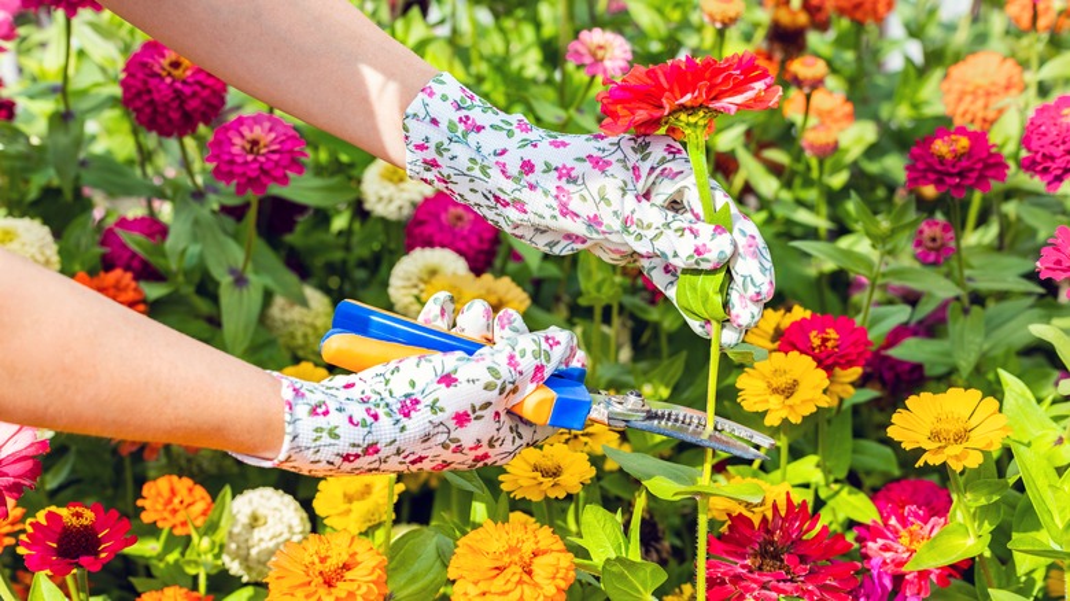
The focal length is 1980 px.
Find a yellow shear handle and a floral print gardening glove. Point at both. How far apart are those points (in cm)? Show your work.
Yellow shear handle: at (383, 353), depth ~ 91.9 cm
Floral print gardening glove: at (586, 194), depth ~ 94.6 cm
Difference across the image ~ 12.1 cm
Depth difference = 94.6 - 91.9 = 2.7 cm
Distance = sqrt(difference across the image**2 + depth difference**2) = sqrt(12.1**2 + 2.7**2) = 12.4 cm
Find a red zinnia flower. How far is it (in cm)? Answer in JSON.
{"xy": [686, 93], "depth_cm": 85.6}
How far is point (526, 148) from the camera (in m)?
0.96
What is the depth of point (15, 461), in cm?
94.9
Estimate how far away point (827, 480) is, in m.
1.08
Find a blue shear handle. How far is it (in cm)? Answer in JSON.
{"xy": [450, 342], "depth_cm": 92.6}
